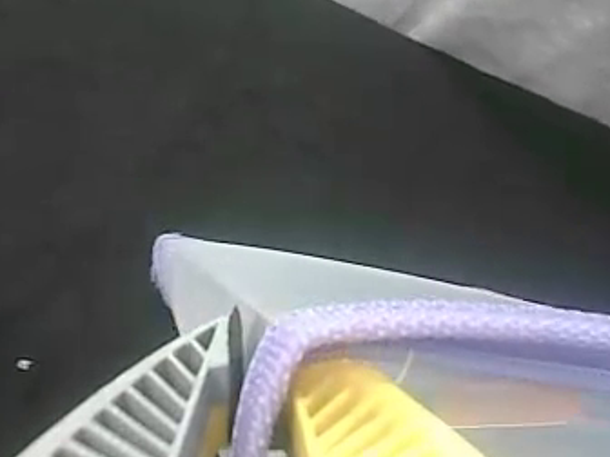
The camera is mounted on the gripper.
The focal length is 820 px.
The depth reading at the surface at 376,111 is 39.1 centimeters.
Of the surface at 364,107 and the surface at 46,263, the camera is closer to the surface at 46,263.
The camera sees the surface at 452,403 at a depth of 13.6 centimeters.
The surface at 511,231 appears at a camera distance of 36.4 centimeters.
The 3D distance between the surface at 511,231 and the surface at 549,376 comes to 23.2 centimeters.
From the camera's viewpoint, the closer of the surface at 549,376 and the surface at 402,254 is the surface at 549,376.
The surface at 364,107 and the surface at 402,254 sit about 8.4 centimeters from each other.
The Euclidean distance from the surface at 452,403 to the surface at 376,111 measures 26.9 centimeters.
